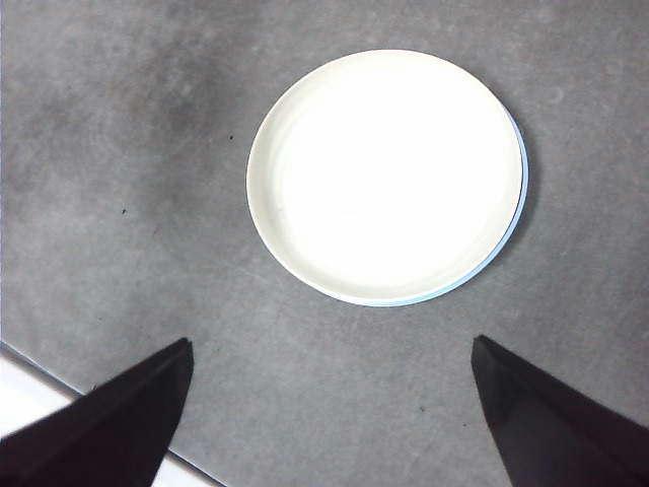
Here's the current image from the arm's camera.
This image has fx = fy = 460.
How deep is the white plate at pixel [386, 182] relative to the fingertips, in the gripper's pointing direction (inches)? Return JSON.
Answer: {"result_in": 10.1}
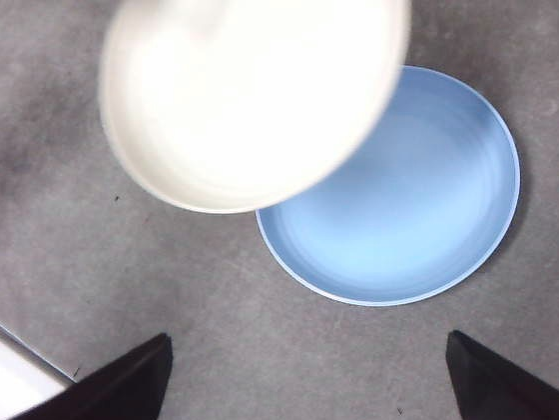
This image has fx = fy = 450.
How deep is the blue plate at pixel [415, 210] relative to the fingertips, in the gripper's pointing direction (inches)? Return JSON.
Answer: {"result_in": 9.1}
